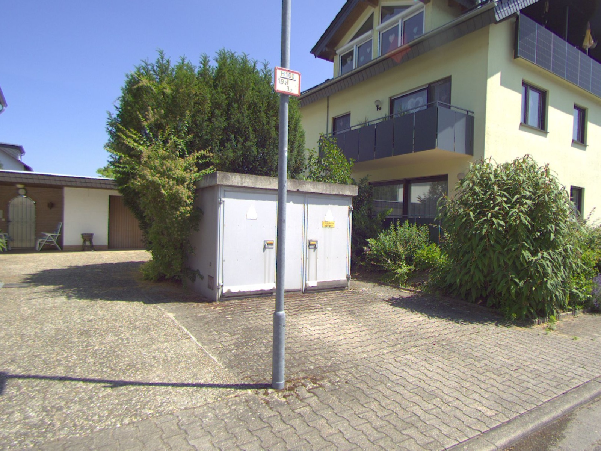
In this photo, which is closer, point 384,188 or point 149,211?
point 149,211

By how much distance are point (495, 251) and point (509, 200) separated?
0.81m

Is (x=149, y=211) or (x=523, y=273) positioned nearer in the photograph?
(x=523, y=273)

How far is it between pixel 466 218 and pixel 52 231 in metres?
14.4

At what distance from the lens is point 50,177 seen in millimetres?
12654

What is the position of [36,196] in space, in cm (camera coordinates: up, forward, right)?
(112, 1466, -1057)

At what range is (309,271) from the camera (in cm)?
714

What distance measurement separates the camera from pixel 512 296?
6.16 meters

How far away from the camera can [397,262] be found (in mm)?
8415

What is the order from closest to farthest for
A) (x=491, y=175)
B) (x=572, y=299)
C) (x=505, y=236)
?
(x=505, y=236), (x=491, y=175), (x=572, y=299)

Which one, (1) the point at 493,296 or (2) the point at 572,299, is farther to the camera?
(2) the point at 572,299

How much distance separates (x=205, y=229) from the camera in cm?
655

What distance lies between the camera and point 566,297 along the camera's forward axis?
22.7ft

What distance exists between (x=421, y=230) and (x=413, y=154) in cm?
309

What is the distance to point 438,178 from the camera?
11671 mm

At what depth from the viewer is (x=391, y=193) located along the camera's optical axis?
519 inches

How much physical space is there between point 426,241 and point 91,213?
12759mm

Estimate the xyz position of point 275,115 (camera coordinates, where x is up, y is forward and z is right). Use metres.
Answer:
(0.90, 3.15, -0.21)

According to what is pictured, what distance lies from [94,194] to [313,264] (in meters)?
11.4

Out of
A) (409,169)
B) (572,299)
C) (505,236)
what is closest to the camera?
(505,236)

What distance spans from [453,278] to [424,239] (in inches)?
102

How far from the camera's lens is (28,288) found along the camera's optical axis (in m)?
6.69

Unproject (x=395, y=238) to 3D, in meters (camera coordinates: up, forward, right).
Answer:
(-0.30, 8.52, 2.18)
